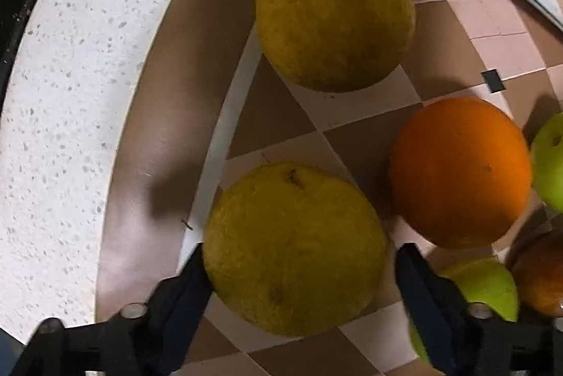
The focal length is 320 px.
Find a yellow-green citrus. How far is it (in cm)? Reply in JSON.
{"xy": [294, 249], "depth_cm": 8.2}
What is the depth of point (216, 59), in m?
0.101
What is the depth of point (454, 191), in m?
0.085
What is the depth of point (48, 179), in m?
0.096
